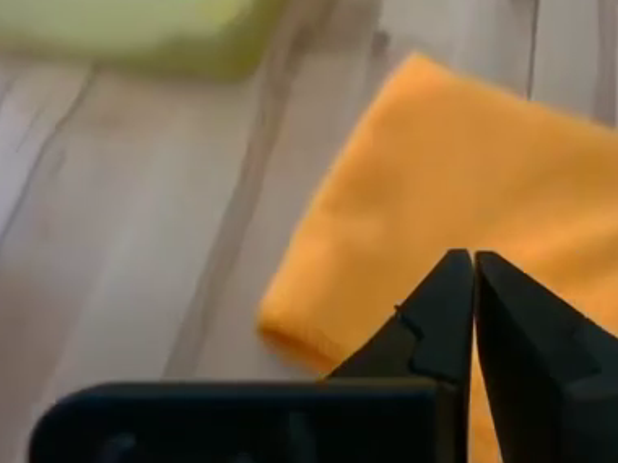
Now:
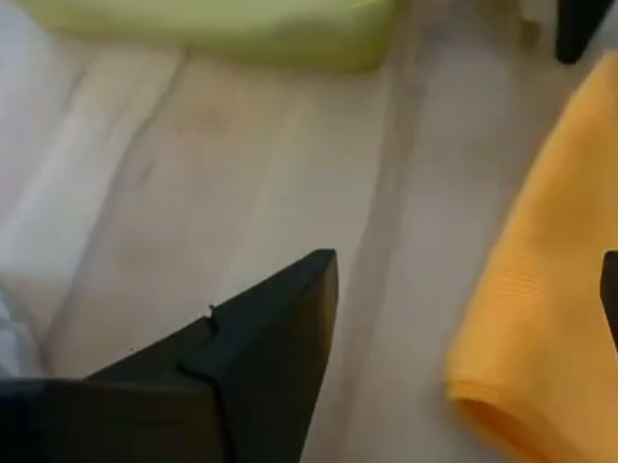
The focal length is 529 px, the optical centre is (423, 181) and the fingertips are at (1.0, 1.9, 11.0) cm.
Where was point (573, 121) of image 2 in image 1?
[375, 112]
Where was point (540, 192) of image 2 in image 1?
[342, 168]
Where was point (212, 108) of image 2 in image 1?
[114, 111]
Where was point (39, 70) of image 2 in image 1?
out of view
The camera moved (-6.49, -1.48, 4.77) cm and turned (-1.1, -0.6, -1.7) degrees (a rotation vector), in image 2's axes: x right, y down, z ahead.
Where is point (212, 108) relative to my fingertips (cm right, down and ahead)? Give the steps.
Match in image 1: (114, 111)
Lens distortion: small
Corrected for the turn = (114, 111) rotated by (1.1, 0.6, 1.7) degrees = (123, 92)
Parallax in x = 123 - 212 = -89 px
Pixels from centre = 123 - 423 = -300 px
Depth = (focal length * move right - pixels from centre * move ahead) / parallax = (529 * (-6.49) - (-300) * 4.77) / (-89) = (-3433.21 - (-1431)) / (-89) = -2002.21 / (-89) = 22.5 cm
Right of the camera = (x - centre x) * depth / focal length = (212 - 423) * 22.5 / 529 = -9.0 cm
Down from the camera = (y - centre y) * depth / focal length = (108 - 181) * 22.5 / 529 = -3.1 cm
Offset = (right, down, depth) - fingertips = (-9.0, -3.1, 22.5) - (1.0, 1.9, 11.0) = (-10.0, -5.0, 11.5) cm
Would the fingertips close on that exact spot? no
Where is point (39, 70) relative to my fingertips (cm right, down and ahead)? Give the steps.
Match in image 1: out of view, so can't triangulate
Depth by eye ≈ 22.5 cm
Right of the camera ≈ -16.6 cm
Down from the camera ≈ -4.8 cm
Offset = (right, down, depth) - fingertips = (-16.6, -4.8, 22.5) - (1.0, 1.9, 11.0) = (-17.6, -6.7, 11.5) cm
Would the fingertips close on that exact spot? no
